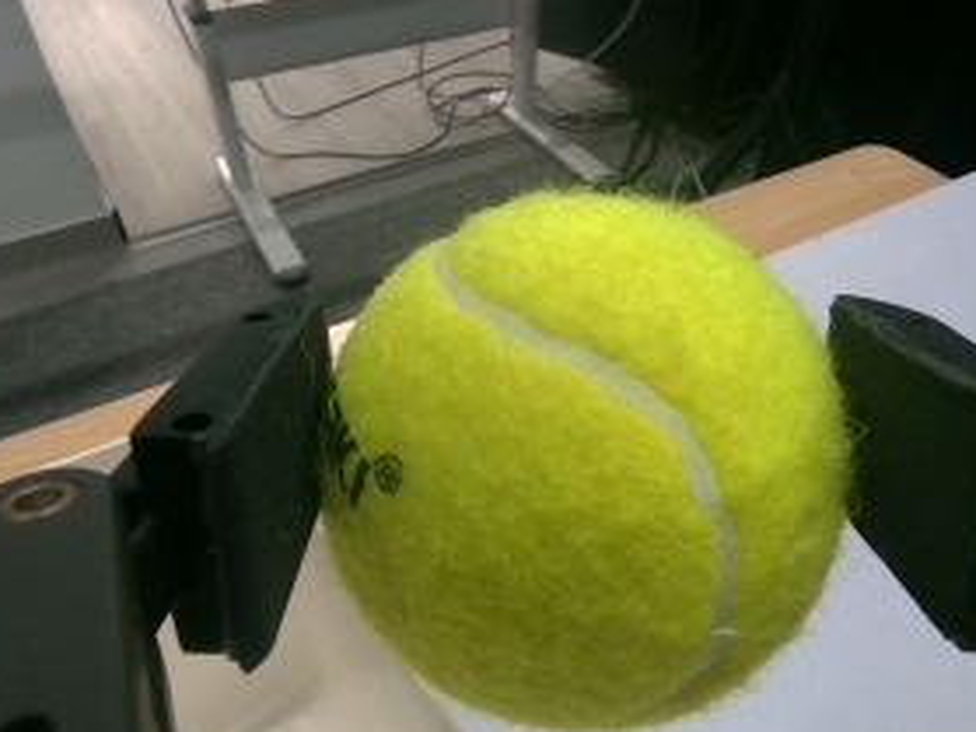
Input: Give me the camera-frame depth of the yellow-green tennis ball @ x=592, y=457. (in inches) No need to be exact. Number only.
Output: 3
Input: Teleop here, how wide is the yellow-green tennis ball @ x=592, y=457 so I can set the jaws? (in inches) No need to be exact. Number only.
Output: 3
